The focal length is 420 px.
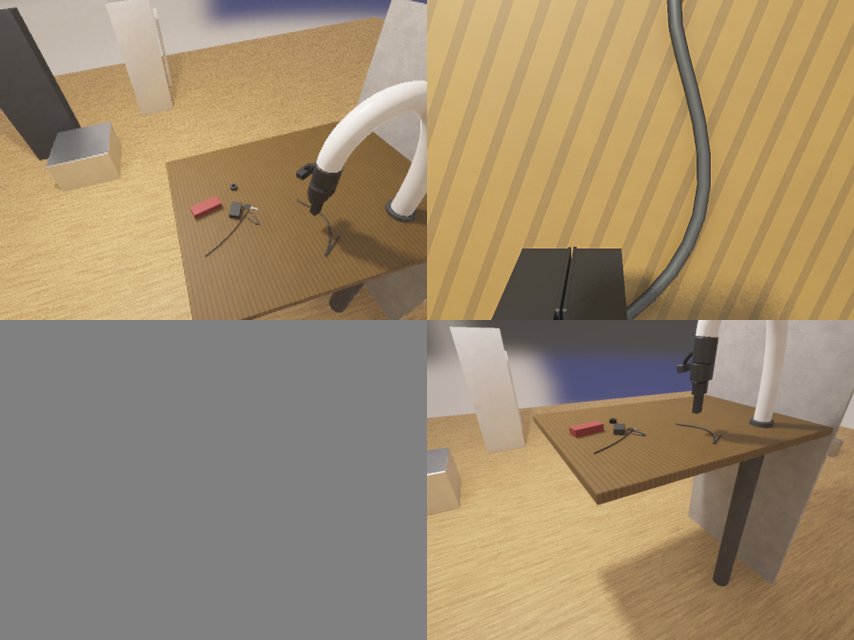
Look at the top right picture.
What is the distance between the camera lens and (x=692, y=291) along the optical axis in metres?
0.219

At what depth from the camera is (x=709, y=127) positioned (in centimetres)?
20.2

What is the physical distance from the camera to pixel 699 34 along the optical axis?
192 mm

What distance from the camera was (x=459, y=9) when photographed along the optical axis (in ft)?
0.579

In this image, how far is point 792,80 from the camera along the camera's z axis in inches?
7.98

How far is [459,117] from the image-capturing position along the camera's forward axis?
18.6 cm

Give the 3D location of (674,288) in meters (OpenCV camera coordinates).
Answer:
(0.017, 0.065, 0.218)

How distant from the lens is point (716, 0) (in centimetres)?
19.0

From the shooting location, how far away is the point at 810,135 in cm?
21.0

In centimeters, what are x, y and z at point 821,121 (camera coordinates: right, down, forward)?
(8.7, -1.9, 20.9)

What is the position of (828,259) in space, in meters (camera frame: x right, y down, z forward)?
(0.096, 0.051, 0.225)

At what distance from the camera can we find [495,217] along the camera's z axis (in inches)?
7.80
